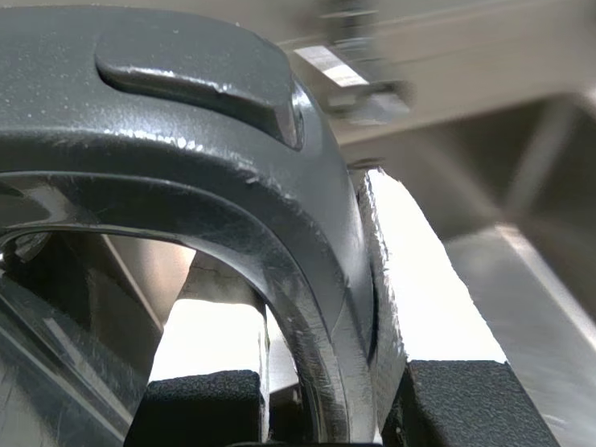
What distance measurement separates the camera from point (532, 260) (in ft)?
2.269

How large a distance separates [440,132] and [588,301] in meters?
0.277

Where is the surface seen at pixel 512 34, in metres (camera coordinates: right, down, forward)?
(0.237, -0.211, 0.598)

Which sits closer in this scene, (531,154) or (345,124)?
(345,124)

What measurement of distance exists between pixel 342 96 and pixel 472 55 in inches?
8.26

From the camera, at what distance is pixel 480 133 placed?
560 millimetres

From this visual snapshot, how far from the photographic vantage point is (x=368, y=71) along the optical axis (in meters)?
0.461

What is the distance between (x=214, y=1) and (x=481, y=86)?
291mm

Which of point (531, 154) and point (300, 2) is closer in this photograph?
point (300, 2)

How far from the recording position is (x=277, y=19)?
496 mm

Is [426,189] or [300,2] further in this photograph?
[426,189]

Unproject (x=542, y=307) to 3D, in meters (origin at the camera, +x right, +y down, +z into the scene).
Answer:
(0.295, 0.102, 0.658)

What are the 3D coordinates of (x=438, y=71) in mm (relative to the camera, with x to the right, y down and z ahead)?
(148, -162, 569)

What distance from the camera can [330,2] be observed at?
499 mm

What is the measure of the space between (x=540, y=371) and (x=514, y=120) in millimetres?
281

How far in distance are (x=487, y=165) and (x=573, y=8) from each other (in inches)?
8.33

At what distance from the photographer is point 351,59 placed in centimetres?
46.4

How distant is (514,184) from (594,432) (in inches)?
11.02

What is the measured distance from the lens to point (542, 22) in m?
0.608

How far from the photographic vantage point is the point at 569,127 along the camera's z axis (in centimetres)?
58.7

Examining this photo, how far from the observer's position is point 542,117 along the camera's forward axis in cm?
57.7
